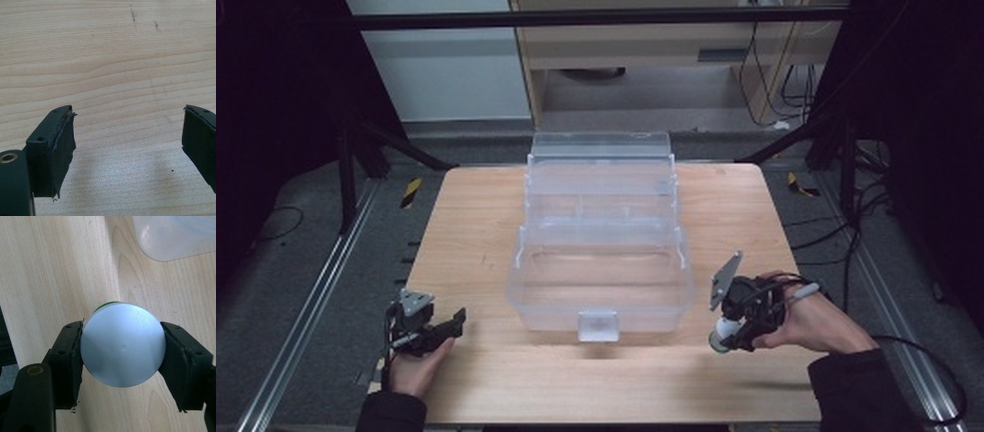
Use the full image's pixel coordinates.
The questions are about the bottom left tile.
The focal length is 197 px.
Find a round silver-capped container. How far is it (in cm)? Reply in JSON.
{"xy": [122, 345], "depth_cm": 8.5}
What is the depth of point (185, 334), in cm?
8.6
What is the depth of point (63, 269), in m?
0.20
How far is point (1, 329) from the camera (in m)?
0.32
